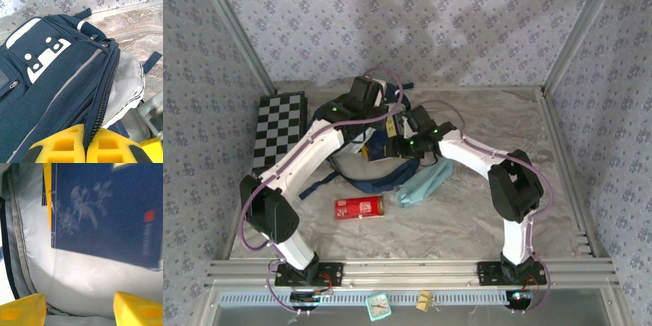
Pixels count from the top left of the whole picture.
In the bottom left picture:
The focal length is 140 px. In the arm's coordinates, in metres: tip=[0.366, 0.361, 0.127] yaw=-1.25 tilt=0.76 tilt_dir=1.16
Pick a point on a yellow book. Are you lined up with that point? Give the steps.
Yellow book: pixel (47, 186)
Going straight down, the gripper lands at: (119, 279)
Gap right in the picture ≈ -0.083 m
Gap up in the picture ≈ 0.112 m
Picture right, in the arm's axes = (cos(yaw), sin(yaw)) = (cos(-1.25), sin(-1.25)) = (0.315, -0.949)
Picture up, in the arm's axes = (-sin(yaw), cos(yaw)) = (0.949, 0.315)
Move = gap right · picture right + gap up · picture up = -0.083 · (0.315, -0.949) + 0.112 · (0.949, 0.315) = (0.080, 0.114) m
Goal = tip + move = (0.366, 0.361) + (0.080, 0.114) = (0.446, 0.475) m
Length of the move = √(0.080² + 0.114²) = 0.139 m
Lined up (within 0.02 m)? 0.139 ≥ 0.02, so no
